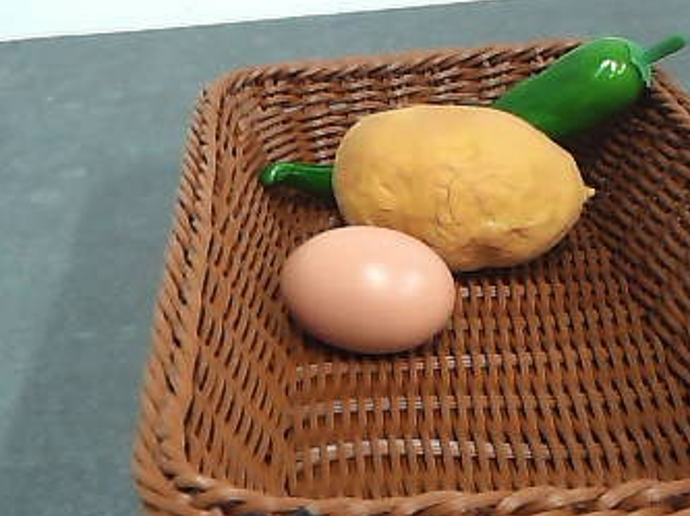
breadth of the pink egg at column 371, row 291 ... 2.3 inches
